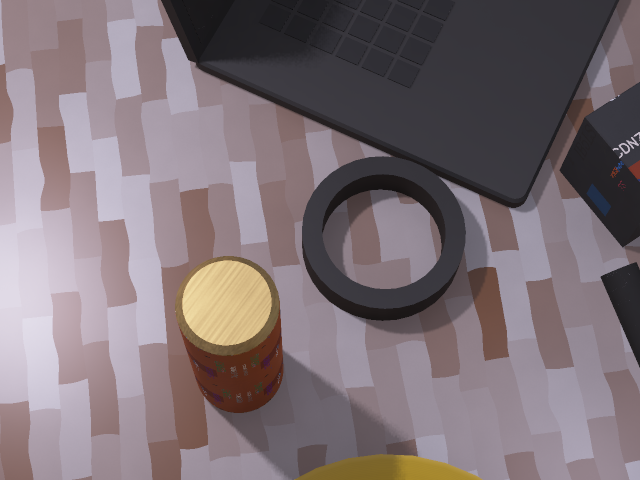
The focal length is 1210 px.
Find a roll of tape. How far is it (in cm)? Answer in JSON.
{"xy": [397, 181], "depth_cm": 76.2}
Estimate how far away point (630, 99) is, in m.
0.72
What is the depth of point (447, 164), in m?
0.77
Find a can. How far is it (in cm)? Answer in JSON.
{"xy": [232, 332], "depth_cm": 60.2}
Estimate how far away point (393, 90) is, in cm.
79.0
